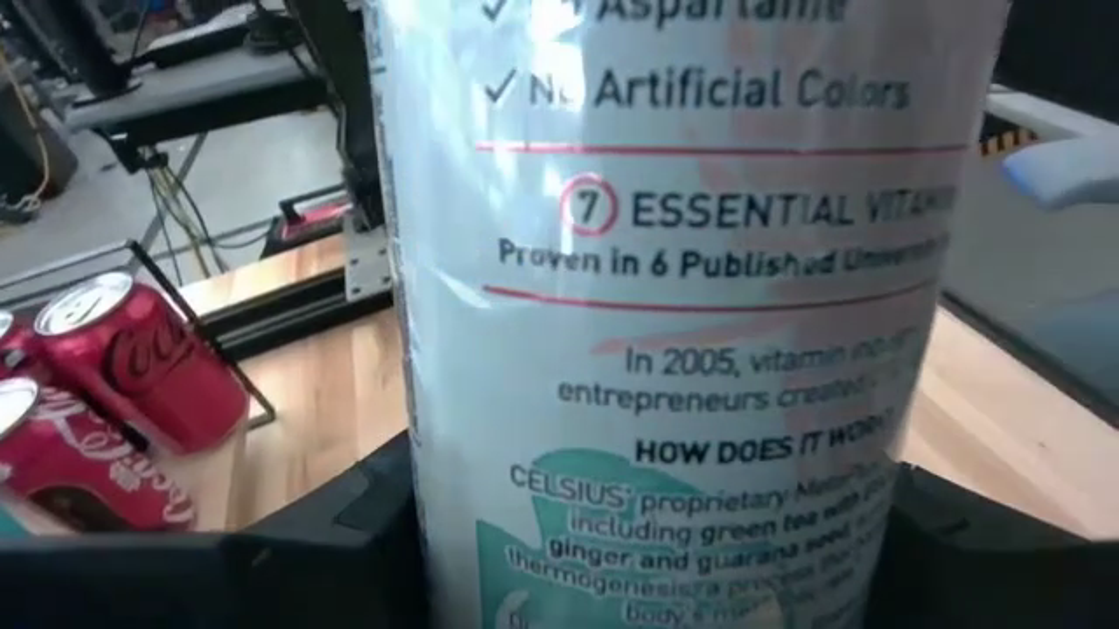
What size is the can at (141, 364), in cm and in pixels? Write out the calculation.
Real span ≈ 12.9 cm
Opposite edges: (68, 291), (219, 442)
Span in the image = √((219 - 68)² + (442 - 291)²) = 214 px
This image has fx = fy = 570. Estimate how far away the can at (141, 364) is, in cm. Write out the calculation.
Distance from the camera = focal length × real span / span in the image = 570 × 12.9 / 214 = 34.4 cm
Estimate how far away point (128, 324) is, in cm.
33.1
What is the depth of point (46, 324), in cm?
32.5
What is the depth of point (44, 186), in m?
3.286
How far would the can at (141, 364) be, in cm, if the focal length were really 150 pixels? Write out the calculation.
Distance from the camera = focal length × real span / span in the image = 150 × 12.9 / 214 = 9.0 cm
